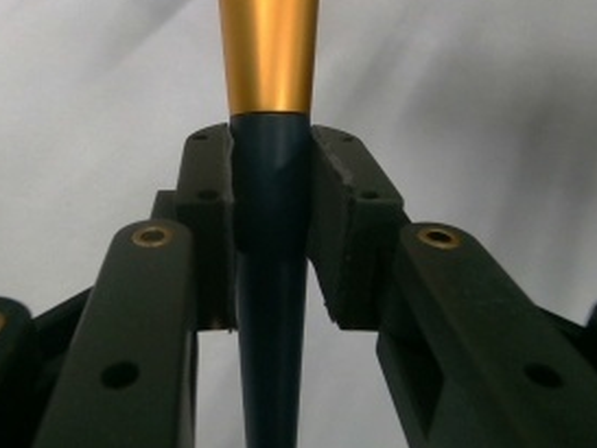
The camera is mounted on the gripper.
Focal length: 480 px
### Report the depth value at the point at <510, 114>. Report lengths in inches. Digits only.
10.8

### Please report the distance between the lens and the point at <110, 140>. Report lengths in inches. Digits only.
8.0

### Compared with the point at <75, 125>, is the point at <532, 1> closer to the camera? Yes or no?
No

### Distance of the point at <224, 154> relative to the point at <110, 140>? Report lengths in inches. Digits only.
5.5

